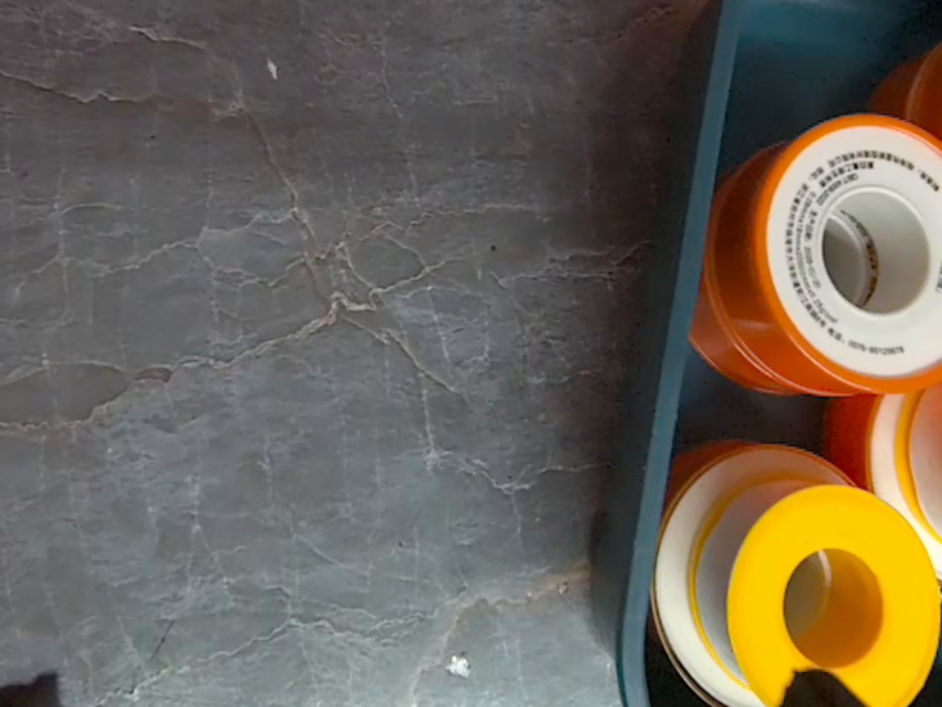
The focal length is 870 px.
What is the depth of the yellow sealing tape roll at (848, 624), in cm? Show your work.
Actual size: about 5.7 cm
Edge pixels: (730, 590), (940, 609)
Apparent size = sqrt((940 - 730)^2 + (609 - 590)^2) = 211 px
Distance = focal length * actual size / apparent size = 870 * 5.7 / 211 = 23.5 cm
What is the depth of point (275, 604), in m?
0.261
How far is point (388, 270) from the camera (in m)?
0.274
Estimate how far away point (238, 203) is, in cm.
27.2
